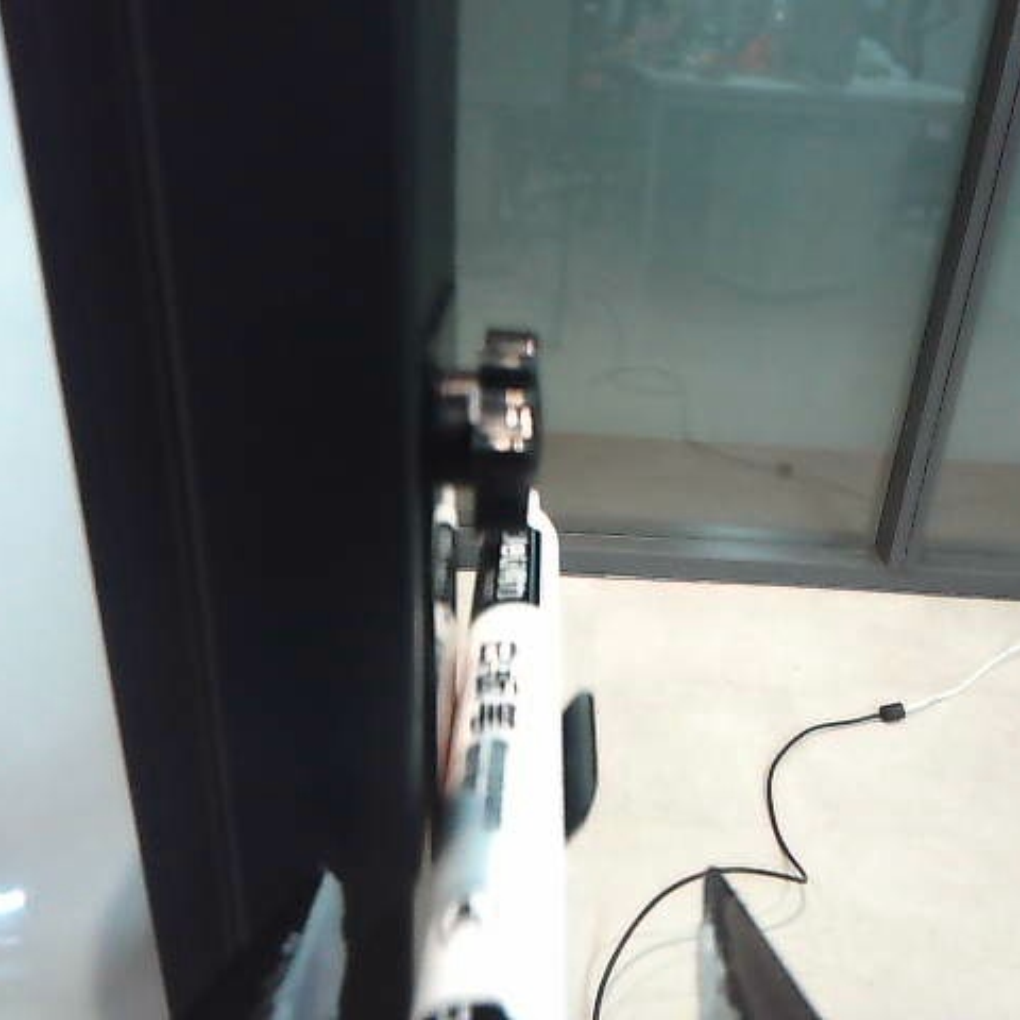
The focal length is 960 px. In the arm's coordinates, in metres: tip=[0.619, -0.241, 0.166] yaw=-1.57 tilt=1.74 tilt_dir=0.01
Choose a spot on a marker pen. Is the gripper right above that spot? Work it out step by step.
Marker pen: pixel (500, 744)
Spot straight below the gripper: (520, 931)
Gap right in the picture: about -0.006 m
Gap up in the picture: about 0.027 m
Picture right, in the arm's axes = (cos(yaw), sin(yaw)) = (cos(-1.57), sin(-1.57)) = (0.001, -1.000)
Picture up, in the arm's axes = (-sin(yaw), cos(yaw)) = (1.000, 0.001)
Move = gap right * picture right + gap up * picture up = -0.006 * (0.001, -1.000) + 0.027 * (1.000, 0.001) = (0.027, 0.006) m
Target = tip + move = (0.619, -0.241) + (0.027, 0.006) = (0.646, -0.235) m
Length of the move = sqrt(0.027^2 + 0.006^2) = 0.028 m
Lined up (within 0.02 m)? 0.028 >= 0.02, so no
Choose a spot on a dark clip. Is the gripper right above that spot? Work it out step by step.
Dark clip: pixel (485, 415)
Spot straight below the gripper: (520, 931)
Gap right in the picture: about -0.008 m
Gap up in the picture: about 0.019 m
Picture right, in the arm's axes = (cos(yaw), sin(yaw)) = (cos(-1.57), sin(-1.57)) = (0.001, -1.000)
Picture up, in the arm's axes = (-sin(yaw), cos(yaw)) = (1.000, 0.001)
Move = gap right * picture right + gap up * picture up = -0.008 * (0.001, -1.000) + 0.019 * (1.000, 0.001) = (0.019, 0.008) m
Target = tip + move = (0.619, -0.241) + (0.019, 0.008) = (0.638, -0.233) m
Length of the move = sqrt(0.019^2 + 0.008^2) = 0.021 m
Lined up (within 0.02 m)? 0.021 >= 0.02, so no
